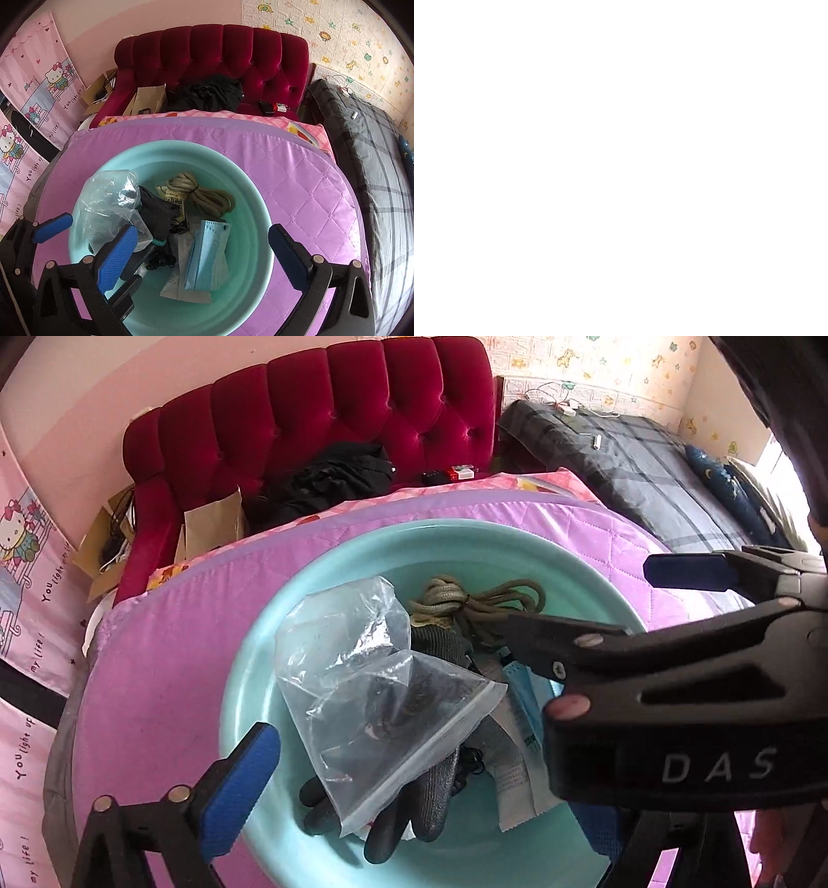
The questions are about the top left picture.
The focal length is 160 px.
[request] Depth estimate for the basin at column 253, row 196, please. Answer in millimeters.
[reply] 167
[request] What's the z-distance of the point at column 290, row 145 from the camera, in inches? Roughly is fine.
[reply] 12
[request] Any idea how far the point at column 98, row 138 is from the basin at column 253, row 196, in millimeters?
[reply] 407
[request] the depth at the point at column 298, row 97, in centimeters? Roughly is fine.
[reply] 80
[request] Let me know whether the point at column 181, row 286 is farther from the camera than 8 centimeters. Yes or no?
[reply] yes
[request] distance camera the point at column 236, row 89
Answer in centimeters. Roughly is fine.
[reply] 73
